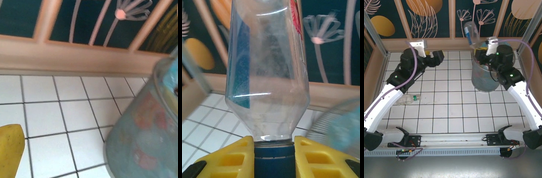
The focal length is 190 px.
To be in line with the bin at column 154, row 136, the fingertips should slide ten centimetres right.
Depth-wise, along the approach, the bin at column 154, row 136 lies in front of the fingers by twenty-one centimetres.
